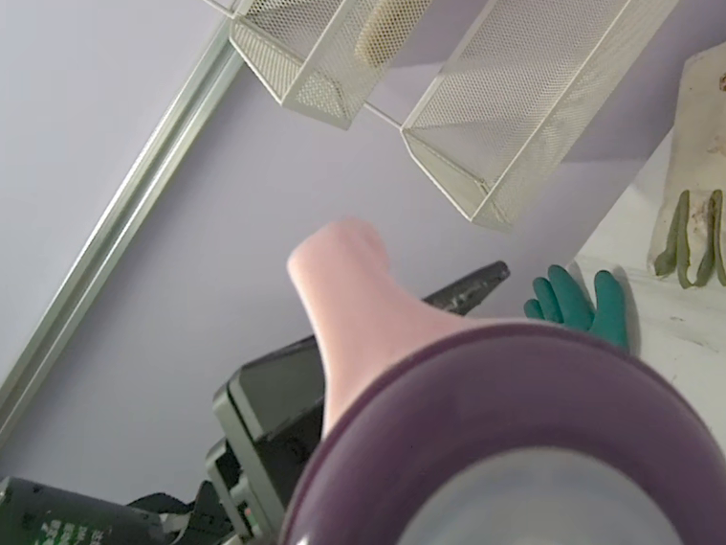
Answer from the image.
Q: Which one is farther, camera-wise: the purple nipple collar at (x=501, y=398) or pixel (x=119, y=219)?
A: Between the purple nipple collar at (x=501, y=398) and pixel (x=119, y=219), the more distant from the lens is pixel (x=119, y=219).
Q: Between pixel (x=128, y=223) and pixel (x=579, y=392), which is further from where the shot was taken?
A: From the camera's viewpoint, the farther of pixel (x=579, y=392) and pixel (x=128, y=223) is pixel (x=128, y=223).
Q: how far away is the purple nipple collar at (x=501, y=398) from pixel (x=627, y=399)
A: From pixel (x=627, y=399) to the purple nipple collar at (x=501, y=398) it is 1.7 centimeters.
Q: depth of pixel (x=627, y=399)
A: The camera is separated from pixel (x=627, y=399) by 8.1 centimeters.
